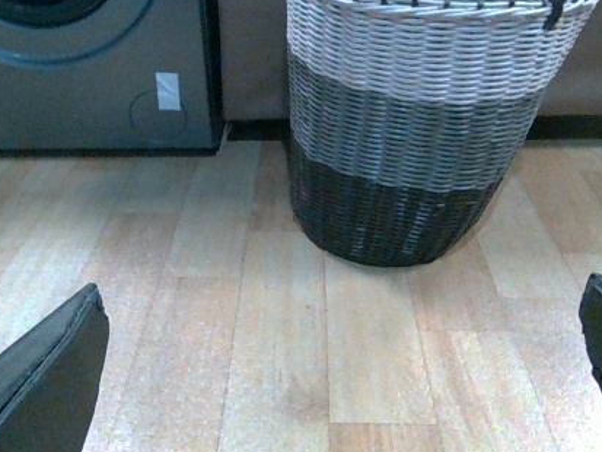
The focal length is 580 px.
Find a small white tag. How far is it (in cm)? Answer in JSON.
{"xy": [169, 83], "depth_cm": 107.2}
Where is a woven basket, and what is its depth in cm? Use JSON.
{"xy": [429, 41], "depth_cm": 69.8}
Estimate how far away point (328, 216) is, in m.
0.89
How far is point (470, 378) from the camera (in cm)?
71.9
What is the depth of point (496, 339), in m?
0.78
